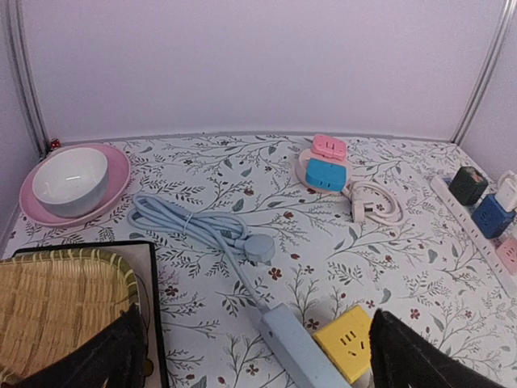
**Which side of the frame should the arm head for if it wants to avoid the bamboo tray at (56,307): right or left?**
Right

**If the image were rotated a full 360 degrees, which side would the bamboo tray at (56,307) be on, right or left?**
Left

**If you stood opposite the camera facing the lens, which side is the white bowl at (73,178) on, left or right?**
Right

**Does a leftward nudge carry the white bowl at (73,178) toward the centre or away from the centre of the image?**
Away from the centre

